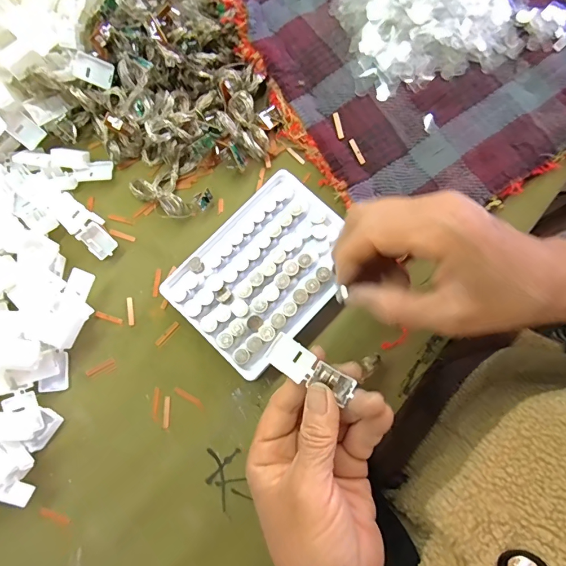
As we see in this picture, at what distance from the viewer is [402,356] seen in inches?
11.72

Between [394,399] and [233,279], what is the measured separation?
143 millimetres

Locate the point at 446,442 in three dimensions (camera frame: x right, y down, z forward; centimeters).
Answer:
(13.6, 13.3, 34.1)

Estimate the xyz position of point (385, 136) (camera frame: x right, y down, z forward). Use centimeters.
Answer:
(8.0, -11.5, 32.2)

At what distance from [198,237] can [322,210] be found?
0.330 feet

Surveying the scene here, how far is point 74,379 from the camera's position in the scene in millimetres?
300

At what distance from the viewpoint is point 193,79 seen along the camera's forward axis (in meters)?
0.336

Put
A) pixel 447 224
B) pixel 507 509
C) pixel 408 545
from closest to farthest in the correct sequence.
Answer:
pixel 447 224 < pixel 507 509 < pixel 408 545

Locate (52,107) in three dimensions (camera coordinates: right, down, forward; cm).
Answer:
(-18.6, -14.2, 33.0)

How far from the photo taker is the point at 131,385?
0.297 metres

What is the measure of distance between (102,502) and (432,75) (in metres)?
0.406

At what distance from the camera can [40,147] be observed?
34.0 cm

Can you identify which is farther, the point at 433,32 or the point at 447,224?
the point at 433,32

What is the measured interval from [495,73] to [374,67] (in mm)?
100

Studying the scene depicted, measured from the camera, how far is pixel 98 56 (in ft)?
1.052

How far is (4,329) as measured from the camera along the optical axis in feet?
0.920

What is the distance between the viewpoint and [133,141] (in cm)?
33.8

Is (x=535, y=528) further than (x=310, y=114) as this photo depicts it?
No

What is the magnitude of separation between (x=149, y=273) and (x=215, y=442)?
0.447ft

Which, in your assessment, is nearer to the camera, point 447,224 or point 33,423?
point 447,224

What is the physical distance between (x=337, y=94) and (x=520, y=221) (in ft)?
0.582

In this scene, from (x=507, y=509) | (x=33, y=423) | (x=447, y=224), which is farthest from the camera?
(x=33, y=423)

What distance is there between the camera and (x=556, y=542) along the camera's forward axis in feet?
0.646
